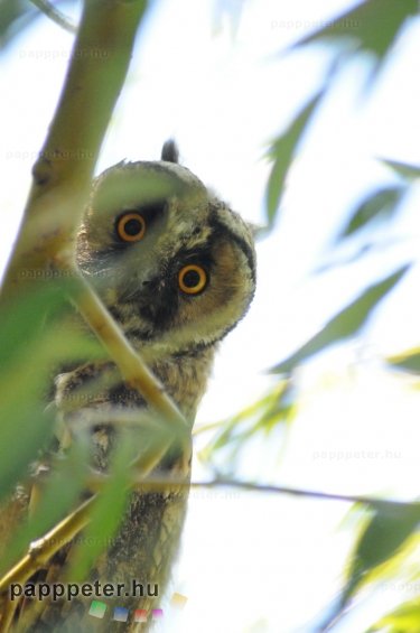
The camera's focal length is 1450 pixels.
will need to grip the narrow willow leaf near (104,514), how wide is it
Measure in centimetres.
Approximately 1.2 centimeters
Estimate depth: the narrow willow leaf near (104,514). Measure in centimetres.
Approximately 55.9 centimeters
